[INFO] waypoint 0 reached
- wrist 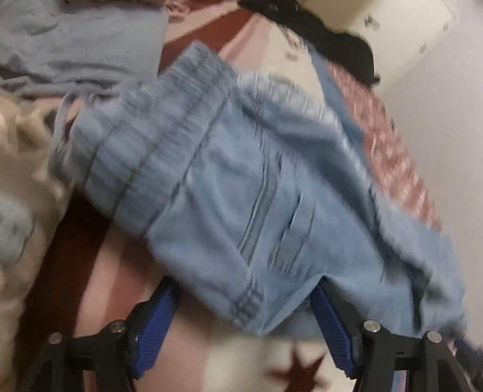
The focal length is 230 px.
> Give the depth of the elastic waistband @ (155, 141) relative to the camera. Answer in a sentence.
It's 3.9 inches away.
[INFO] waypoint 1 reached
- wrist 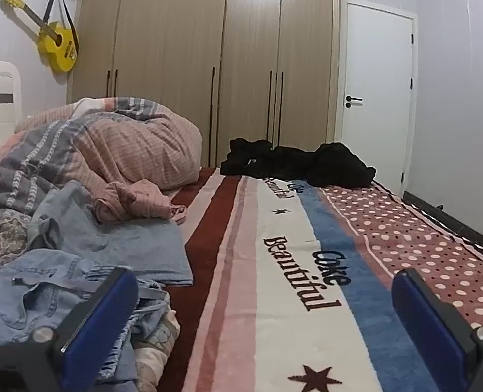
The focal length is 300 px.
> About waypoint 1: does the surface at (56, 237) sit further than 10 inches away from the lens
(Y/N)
Y
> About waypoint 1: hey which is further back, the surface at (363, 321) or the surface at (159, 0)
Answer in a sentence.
I'd go with the surface at (159, 0).
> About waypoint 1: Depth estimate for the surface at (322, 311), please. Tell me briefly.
Roughly 16.3 inches from the viewpoint.
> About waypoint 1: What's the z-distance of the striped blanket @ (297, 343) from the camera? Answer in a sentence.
Its depth is about 13.7 inches.
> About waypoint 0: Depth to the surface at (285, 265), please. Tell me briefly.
Maybe 4.7 inches.
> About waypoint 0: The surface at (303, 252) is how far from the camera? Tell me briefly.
Roughly 4.9 inches from the viewpoint.
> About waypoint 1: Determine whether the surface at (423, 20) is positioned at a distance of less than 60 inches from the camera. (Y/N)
N
